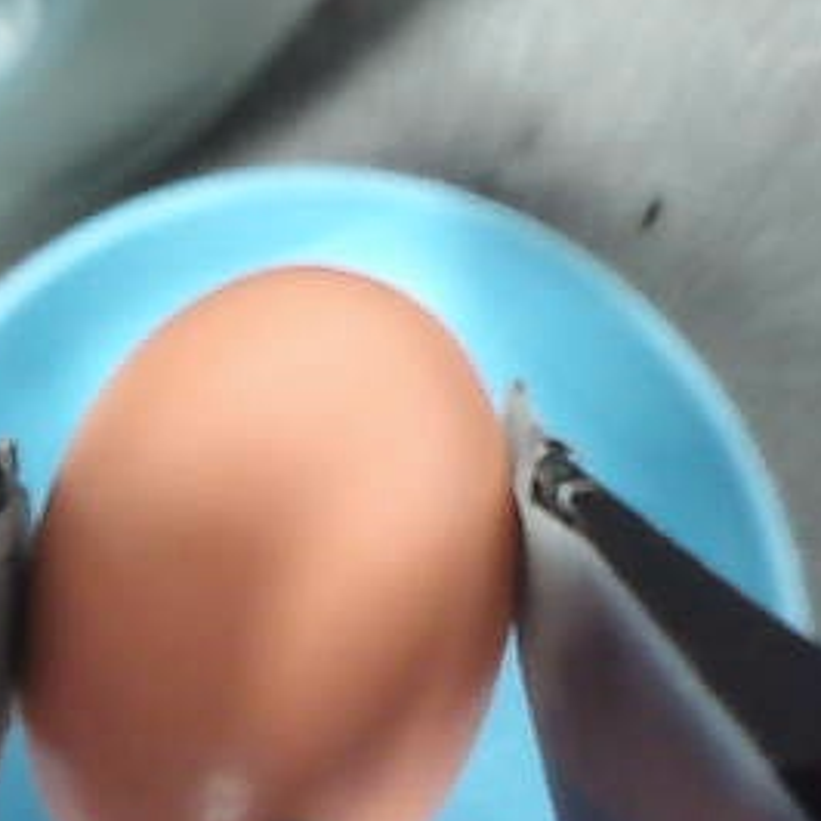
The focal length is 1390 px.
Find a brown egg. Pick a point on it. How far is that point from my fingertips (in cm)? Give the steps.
Where the fingertips would meet: at (270, 480), depth ≈ 13.4 cm
Brown egg: at (270, 600), depth ≈ 10.3 cm
Ahead = object depth - fingertip depth = 10.3 - 13.4 = -3.1 cm
Right of the fingertips ≈ 0.0 cm
Down from the fingertips ≈ 0.3 cm
Straight-line distance = sqrt(ahead^2 + right^2 + down^2) = sqrt((-3.1)^2 + 0.0^2 + 0.3^2) = 3.1 cm
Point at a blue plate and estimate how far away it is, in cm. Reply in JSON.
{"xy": [538, 310], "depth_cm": 19.0}
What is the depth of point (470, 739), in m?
0.113
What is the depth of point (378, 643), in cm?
10.4
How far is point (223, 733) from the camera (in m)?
0.101
